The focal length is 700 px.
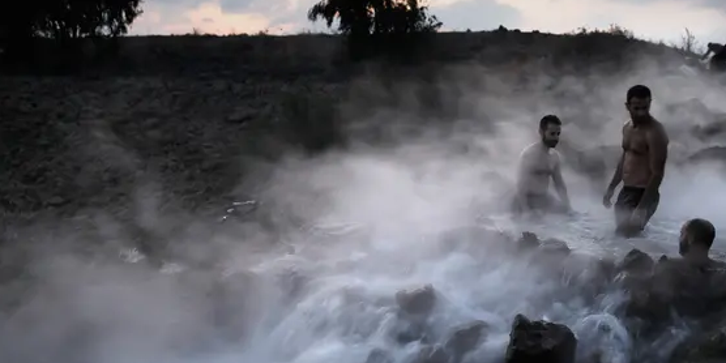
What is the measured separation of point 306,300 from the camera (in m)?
5.86

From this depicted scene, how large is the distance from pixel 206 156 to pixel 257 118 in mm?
1766

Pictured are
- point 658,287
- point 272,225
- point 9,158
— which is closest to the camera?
point 658,287

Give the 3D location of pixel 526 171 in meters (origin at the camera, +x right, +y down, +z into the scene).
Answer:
(1.70, -0.10, 7.25)

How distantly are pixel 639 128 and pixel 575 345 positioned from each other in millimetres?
2466

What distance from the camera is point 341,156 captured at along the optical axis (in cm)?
1006

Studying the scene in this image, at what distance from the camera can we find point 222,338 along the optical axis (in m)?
5.82

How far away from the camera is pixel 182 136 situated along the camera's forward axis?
34.9ft

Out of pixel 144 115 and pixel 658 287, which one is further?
pixel 144 115

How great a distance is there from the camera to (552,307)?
5.05 m

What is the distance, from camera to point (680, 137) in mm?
10271

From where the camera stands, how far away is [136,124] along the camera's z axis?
37.1 feet

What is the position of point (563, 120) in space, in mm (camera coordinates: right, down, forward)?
(3373, -1023, 11793)

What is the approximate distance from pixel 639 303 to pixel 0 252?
5838 millimetres

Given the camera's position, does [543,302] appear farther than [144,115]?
No

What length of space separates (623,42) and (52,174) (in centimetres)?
1500

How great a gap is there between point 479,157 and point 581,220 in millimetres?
2731

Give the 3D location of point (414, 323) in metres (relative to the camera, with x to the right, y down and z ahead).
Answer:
(0.38, 1.03, 5.11)

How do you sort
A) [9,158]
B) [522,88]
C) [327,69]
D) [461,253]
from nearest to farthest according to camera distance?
[461,253], [9,158], [522,88], [327,69]

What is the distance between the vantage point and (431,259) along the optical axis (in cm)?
649

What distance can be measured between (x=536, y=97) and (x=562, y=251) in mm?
8596

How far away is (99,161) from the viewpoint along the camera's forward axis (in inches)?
375

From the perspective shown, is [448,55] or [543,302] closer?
[543,302]
